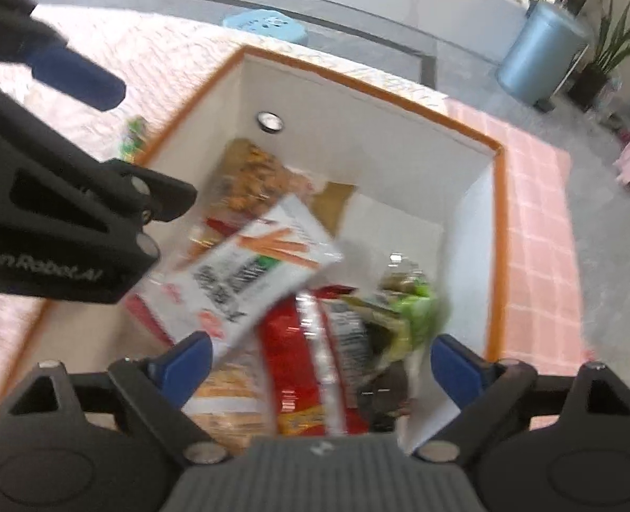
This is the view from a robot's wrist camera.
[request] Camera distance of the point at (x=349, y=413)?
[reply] About 9.7 in from the camera.
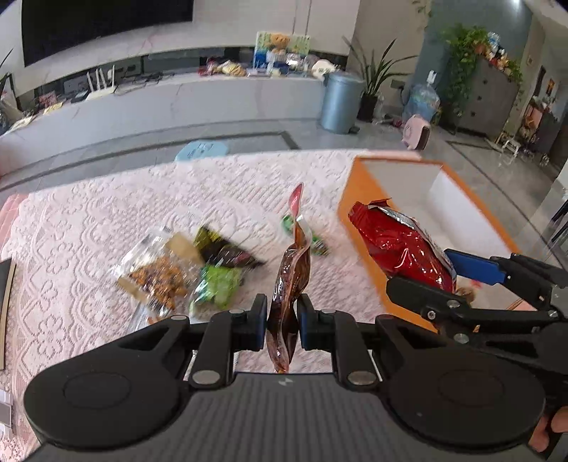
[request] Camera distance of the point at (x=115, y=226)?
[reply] About 14.8 in from the camera.
